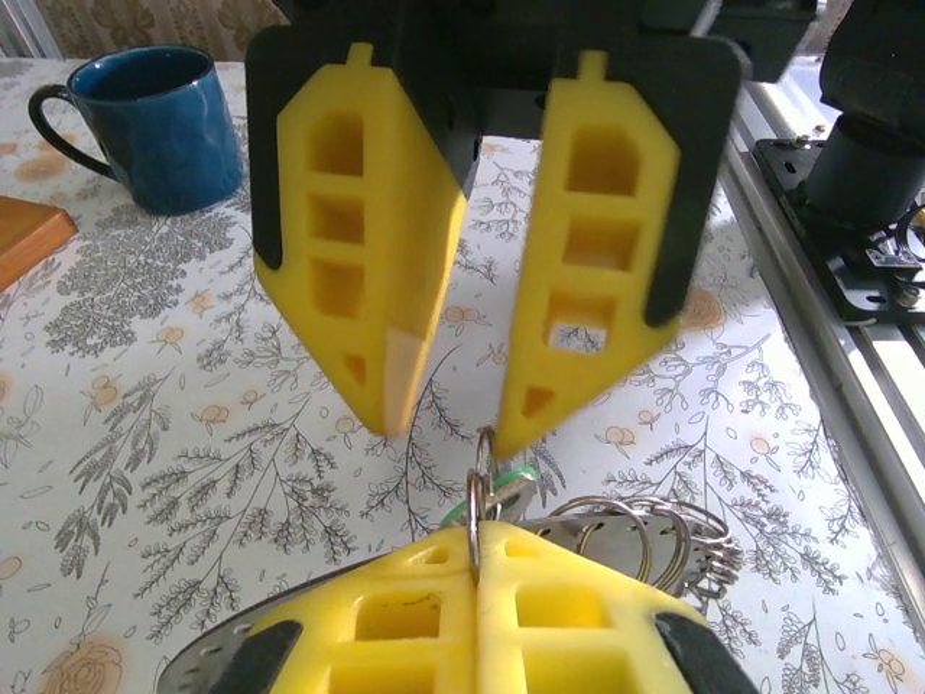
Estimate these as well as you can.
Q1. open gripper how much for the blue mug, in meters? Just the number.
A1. 0.116

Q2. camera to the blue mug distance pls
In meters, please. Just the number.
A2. 0.345

